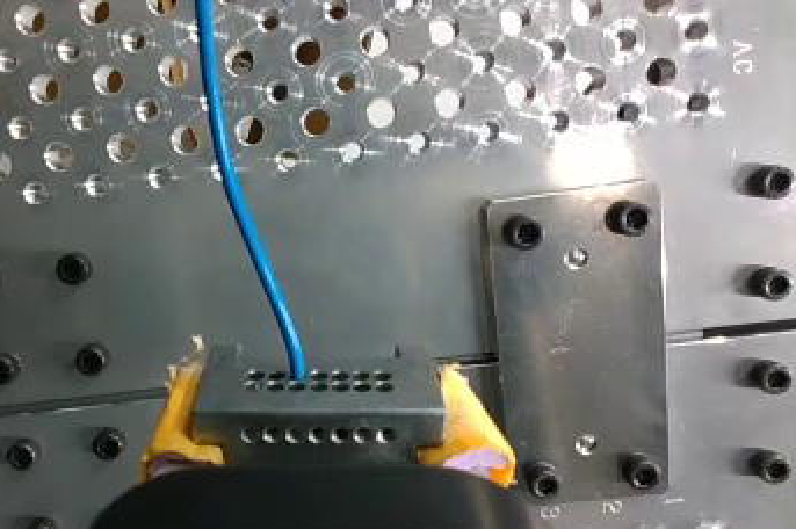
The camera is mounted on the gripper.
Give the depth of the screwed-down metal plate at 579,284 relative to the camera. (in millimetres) ~212 millimetres.
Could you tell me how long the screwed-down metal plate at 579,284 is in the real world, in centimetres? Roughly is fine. ~10 centimetres.
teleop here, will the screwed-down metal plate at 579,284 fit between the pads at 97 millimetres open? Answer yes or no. Yes.
